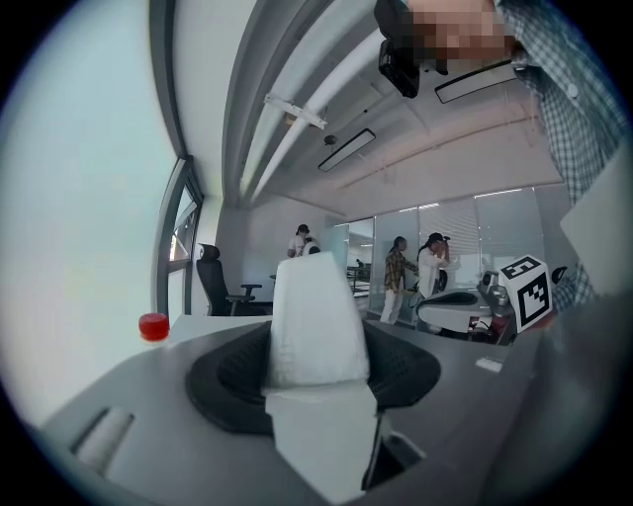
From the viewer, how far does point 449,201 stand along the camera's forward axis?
207.5cm

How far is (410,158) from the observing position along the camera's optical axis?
2620 mm

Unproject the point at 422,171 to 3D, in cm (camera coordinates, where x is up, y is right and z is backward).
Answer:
(162.1, 217.4, -243.6)

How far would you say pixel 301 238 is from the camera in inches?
90.20

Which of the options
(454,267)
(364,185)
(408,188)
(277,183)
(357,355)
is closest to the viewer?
(357,355)

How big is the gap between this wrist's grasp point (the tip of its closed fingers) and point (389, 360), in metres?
0.06

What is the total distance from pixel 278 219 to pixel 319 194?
1.40 meters

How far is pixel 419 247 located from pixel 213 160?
3.31 meters

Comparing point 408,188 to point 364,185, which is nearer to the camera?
point 408,188

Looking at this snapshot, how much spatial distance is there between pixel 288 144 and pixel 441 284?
8.372 ft

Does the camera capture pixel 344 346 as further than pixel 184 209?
No

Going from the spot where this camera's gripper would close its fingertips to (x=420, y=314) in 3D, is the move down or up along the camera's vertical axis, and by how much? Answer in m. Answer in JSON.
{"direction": "down", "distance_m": 0.038}

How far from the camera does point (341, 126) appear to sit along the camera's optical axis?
201.3 cm

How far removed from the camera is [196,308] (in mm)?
1595

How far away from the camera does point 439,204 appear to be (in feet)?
7.34

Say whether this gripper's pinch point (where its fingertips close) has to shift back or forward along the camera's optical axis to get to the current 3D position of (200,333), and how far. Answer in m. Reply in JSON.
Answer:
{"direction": "forward", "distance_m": 0.312}

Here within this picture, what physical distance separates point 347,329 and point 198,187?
80.55 inches

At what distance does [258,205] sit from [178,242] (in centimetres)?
182.1

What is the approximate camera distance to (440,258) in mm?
1589

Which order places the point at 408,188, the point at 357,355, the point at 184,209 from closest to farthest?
the point at 357,355 < the point at 184,209 < the point at 408,188

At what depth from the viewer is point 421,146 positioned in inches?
86.75

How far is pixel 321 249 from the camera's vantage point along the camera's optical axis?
3.80 m

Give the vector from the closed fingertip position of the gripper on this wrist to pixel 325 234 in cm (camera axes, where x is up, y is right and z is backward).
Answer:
(48.7, 26.5, -377.2)

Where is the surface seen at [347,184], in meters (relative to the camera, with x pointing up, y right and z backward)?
(1.870, 0.896, -3.914)

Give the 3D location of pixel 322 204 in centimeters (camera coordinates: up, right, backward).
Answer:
(126.5, 19.9, -389.0)

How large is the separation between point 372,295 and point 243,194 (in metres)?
3.36

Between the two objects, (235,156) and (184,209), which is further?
(184,209)
